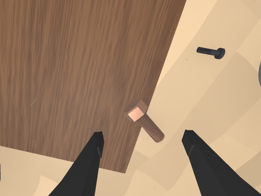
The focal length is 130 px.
Prompt: Depth reading at the bolt at [144, 120]?
Response: 9.8 cm.

Prompt: What's the z-distance of the surface at [254, 23] from the camera?
Response: 9.2 cm.

Prompt: What's the range from the camera to the surface at [250, 2]?
Response: 8.8 cm.

Prompt: Tell me if the surface at [143, 64] is nearer to the camera than 20 cm.
Response: Yes.

